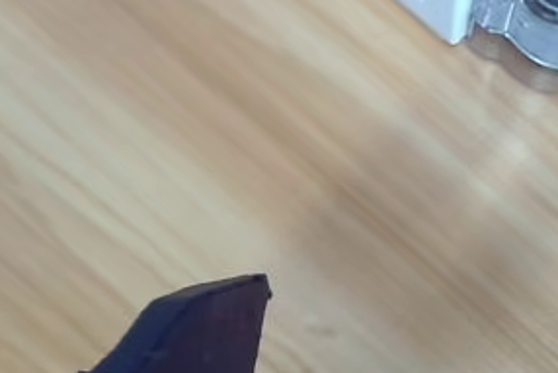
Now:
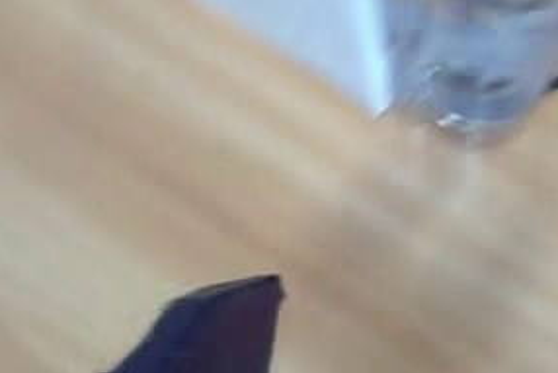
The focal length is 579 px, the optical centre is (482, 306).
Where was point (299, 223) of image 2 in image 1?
[357, 147]
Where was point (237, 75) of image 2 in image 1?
out of view
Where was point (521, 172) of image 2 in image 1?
out of view
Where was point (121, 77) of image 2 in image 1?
out of view
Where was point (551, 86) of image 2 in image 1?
out of view
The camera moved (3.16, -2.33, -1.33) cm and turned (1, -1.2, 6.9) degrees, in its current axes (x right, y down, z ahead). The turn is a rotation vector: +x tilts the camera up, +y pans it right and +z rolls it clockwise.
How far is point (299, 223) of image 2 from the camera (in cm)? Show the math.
Match in image 1: (357, 147)
Lens distortion: small
Corrected for the turn = (357, 147) rotated by (-1, 1.2, -6.9) degrees = (353, 174)
Disparity in x = 353 - 299 = 54 px
Pixels from centre = 353 - 482 = -129 px
Depth = (focal length × move right - pixels from centre × move ahead) / disparity = (579 × 3.16 - (-129) × (-1.33)) / 54 = (1829.64 - 171.57) / 54 = 1658.07 / 54 = 30.7 cm
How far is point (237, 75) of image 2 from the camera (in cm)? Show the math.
Match in image 1: out of view, so can't triangulate
Estimated depth ≈ 31.4 cm
